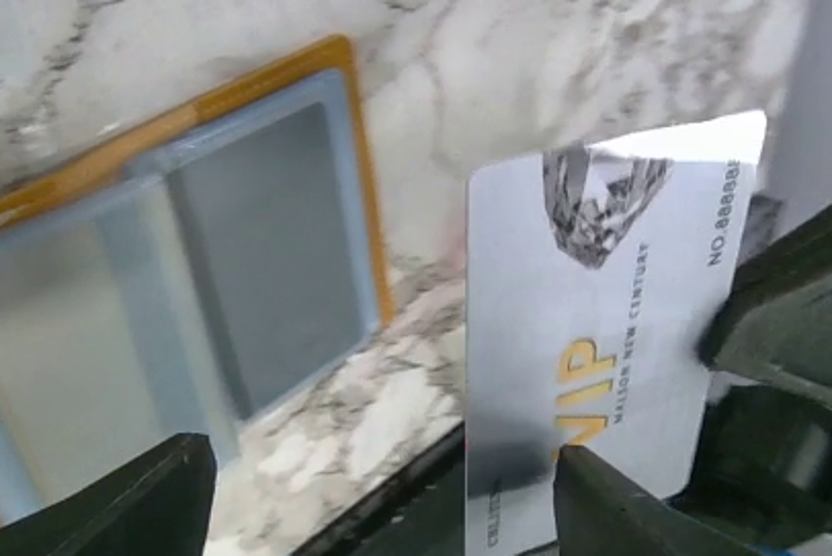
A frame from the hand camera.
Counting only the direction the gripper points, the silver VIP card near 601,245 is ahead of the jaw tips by 1.4 cm.
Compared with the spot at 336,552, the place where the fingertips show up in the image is higher.
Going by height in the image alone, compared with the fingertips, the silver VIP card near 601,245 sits higher.
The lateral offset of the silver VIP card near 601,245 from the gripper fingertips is 3.7 cm right.
